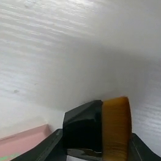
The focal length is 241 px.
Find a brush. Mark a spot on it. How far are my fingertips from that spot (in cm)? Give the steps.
Where the fingertips would meet: pixel (94, 136), depth: about 14.9 cm
Brush: pixel (114, 128), depth: about 13.6 cm
Ahead = object depth - fingertip depth = 13.6 - 14.9 = -1.3 cm
Right of the fingertips: about 1.1 cm
Down from the fingertips: about -0.6 cm
Distance = sqrt(ahead^2 + right^2 + down^2) = sqrt((-1.3)^2 + 1.1^2 + (-0.6)^2) = 1.8 cm
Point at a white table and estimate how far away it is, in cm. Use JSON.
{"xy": [32, 34], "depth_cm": 14.0}
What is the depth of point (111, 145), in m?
0.138
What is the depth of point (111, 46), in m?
0.141
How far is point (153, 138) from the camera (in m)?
0.169
